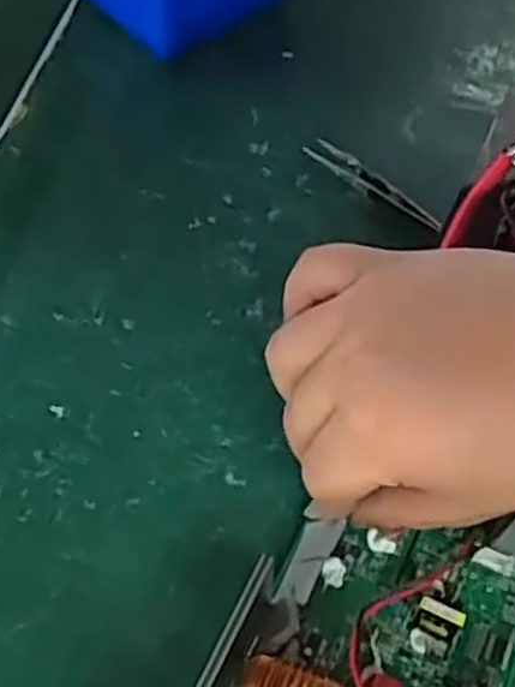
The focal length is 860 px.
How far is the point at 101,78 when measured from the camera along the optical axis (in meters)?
0.47

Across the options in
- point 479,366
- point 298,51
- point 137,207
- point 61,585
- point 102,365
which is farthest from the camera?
point 298,51

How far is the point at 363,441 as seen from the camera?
0.26 metres

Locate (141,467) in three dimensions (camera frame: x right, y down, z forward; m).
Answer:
(-0.048, 0.051, 0.355)

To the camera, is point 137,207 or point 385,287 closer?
point 385,287

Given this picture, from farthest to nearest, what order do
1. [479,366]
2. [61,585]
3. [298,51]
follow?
1. [298,51]
2. [61,585]
3. [479,366]

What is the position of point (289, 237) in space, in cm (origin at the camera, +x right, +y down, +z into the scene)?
(1.6, -5.2, 42.5)

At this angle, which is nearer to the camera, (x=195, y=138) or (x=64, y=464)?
(x=64, y=464)

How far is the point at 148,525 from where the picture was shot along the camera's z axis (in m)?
0.34

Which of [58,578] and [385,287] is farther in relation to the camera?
[58,578]

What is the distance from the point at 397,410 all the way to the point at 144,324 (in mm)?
174

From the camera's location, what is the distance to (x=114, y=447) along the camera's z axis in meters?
0.36

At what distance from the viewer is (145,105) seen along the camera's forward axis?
0.46 meters

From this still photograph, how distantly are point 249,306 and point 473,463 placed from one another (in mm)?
171

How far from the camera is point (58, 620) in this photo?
1.053 ft

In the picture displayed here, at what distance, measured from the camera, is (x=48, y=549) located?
13.25 inches

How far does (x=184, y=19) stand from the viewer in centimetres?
45.6

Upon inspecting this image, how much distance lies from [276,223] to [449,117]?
4.71 inches

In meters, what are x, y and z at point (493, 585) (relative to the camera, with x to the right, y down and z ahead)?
(0.091, 0.093, 0.324)

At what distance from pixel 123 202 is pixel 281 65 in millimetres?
133

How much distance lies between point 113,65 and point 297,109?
0.10 meters

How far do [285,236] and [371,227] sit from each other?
0.04 m

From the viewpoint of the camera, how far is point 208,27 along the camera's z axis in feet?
1.55
